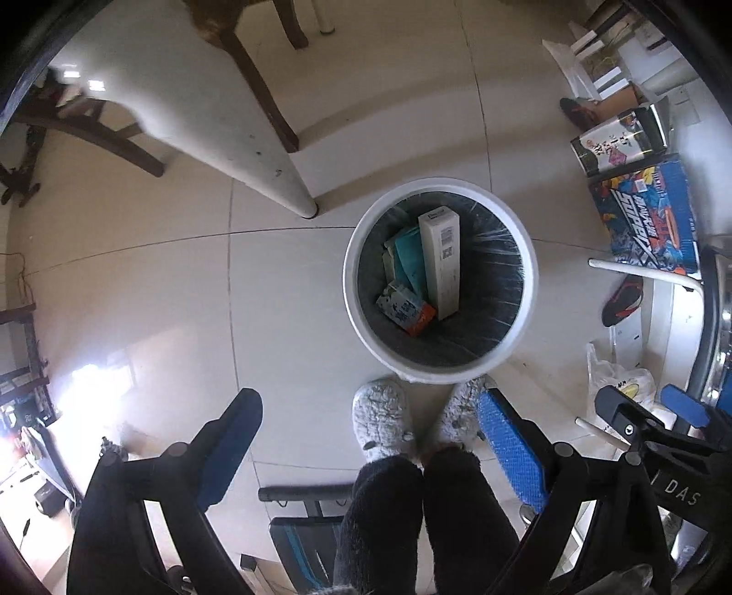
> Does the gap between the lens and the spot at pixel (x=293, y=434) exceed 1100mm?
No
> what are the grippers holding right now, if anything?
nothing
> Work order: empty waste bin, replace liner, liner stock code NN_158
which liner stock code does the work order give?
The liner stock code is NN_158.
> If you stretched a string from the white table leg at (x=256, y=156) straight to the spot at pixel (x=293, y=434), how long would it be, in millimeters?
577mm
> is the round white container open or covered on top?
open
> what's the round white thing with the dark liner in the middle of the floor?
a bin
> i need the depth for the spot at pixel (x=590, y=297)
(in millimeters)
575mm
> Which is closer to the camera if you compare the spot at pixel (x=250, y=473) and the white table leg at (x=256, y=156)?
The white table leg at (x=256, y=156)
